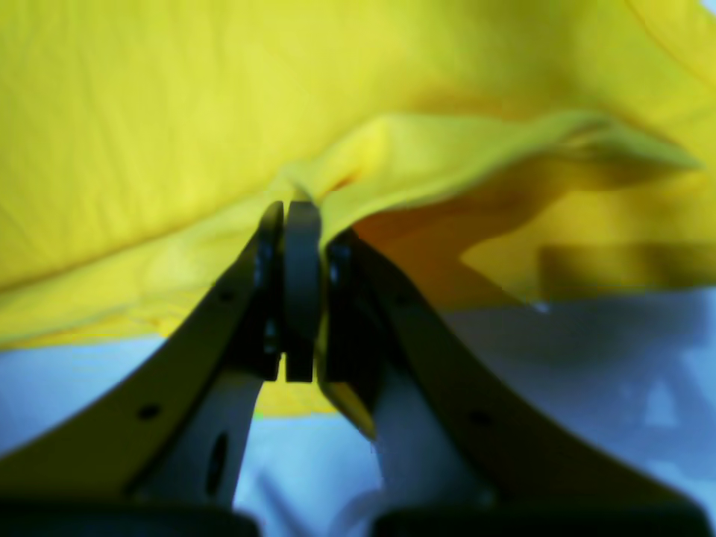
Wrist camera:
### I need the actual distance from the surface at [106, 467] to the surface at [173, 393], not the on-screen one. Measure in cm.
1.4 centimeters

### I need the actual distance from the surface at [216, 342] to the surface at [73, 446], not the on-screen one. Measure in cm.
2.6 centimeters

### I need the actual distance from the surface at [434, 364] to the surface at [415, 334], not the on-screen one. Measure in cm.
0.8 centimeters

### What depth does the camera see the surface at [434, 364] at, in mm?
69 millimeters

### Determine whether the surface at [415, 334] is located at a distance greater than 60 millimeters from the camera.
yes

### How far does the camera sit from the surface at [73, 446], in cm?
4.8 centimeters

